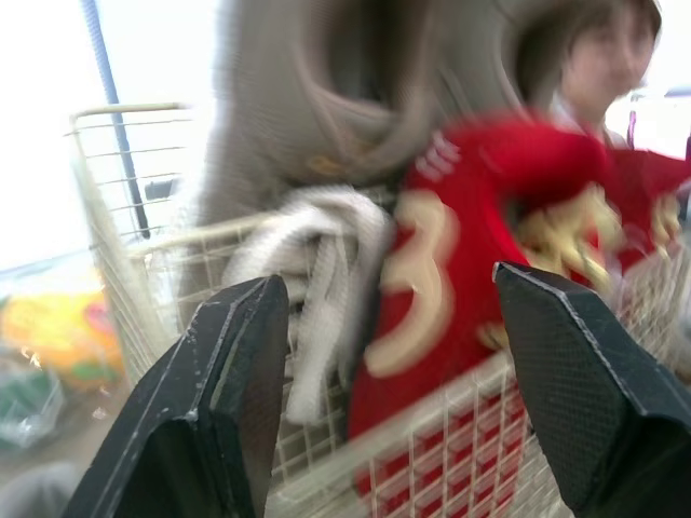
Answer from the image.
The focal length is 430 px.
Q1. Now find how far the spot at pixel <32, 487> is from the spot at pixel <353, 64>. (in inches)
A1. 12.1 inches

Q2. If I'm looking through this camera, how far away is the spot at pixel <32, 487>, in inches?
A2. 10.2 inches

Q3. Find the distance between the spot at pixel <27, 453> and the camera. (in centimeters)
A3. 28.3 centimeters

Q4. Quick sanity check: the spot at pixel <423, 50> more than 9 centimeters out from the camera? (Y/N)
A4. Y

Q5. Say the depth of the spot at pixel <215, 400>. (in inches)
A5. 2.3 inches

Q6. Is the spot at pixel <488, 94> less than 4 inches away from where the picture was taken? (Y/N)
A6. N

